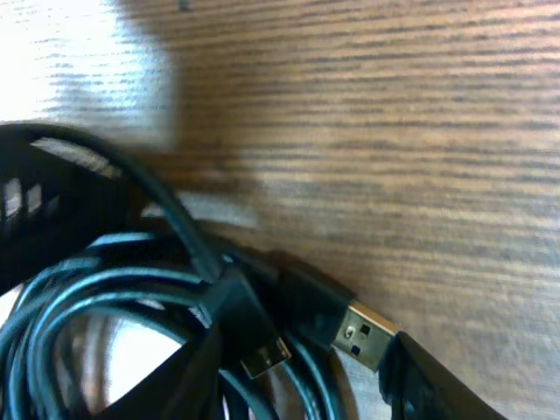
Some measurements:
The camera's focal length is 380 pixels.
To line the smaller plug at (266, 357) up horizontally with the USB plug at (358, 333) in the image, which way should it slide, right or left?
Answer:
Right.
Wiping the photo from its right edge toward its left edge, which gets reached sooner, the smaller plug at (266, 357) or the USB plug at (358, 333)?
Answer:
The USB plug.
